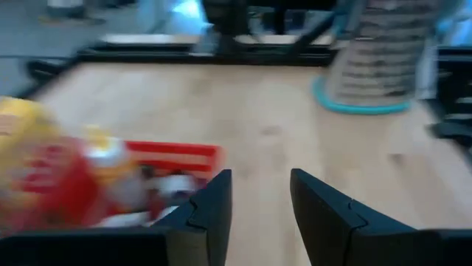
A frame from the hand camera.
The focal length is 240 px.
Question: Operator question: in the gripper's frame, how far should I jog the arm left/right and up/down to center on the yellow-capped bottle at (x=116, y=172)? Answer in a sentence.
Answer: You'd move 12.2 centimeters left and 5.1 centimeters down.

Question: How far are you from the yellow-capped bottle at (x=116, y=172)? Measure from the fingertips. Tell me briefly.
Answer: Around 16.4 centimeters, I'd say.

